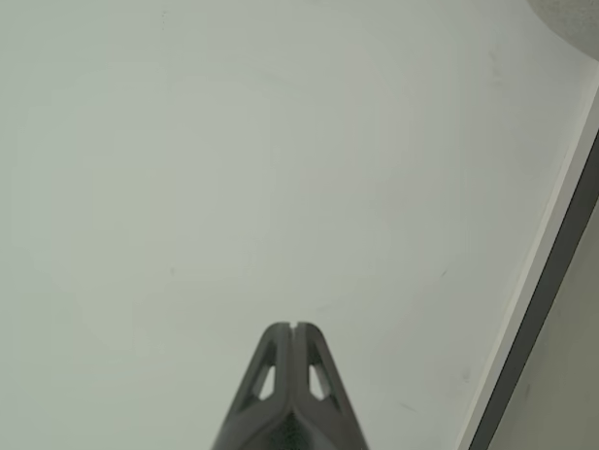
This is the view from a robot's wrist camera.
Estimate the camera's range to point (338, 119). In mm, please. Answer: 628
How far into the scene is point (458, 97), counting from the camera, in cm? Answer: 62.6
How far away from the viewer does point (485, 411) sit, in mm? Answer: 802
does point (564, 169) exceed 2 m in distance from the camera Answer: No.
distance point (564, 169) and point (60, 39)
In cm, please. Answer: 65.8
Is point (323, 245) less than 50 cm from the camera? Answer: No.
